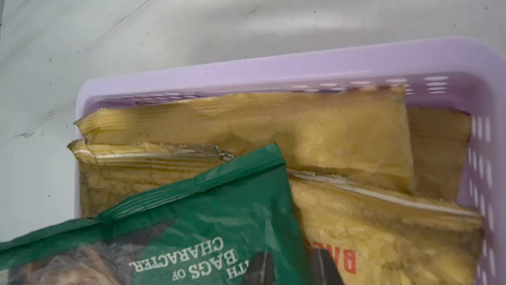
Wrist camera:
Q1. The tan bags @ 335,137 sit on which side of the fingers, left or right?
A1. right

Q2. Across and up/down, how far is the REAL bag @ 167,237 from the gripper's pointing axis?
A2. left by 6.1 centimetres and down by 2.8 centimetres

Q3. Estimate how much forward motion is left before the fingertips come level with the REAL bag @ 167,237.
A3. about 3.4 centimetres

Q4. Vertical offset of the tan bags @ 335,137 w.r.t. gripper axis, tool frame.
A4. up by 1.5 centimetres

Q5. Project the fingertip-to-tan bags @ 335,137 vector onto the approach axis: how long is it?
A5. about 4.8 centimetres

